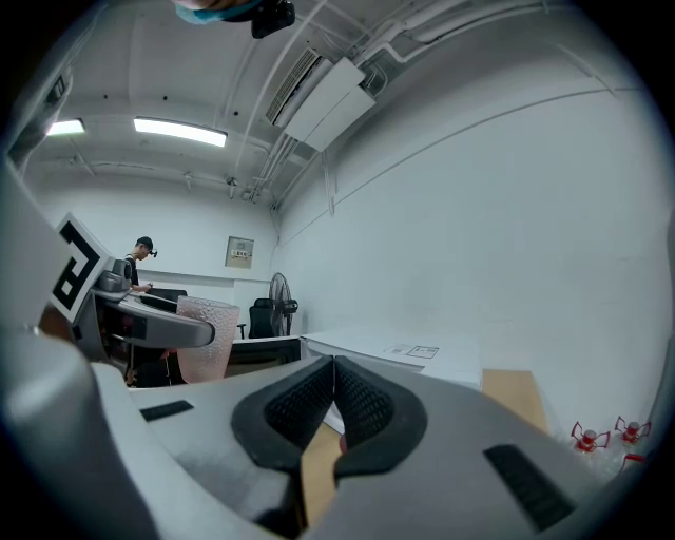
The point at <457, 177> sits 74 centimetres from the camera.
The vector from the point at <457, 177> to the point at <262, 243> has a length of 292 centimetres.
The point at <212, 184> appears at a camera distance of 215 centimetres.
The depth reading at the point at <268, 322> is 232 centimetres.
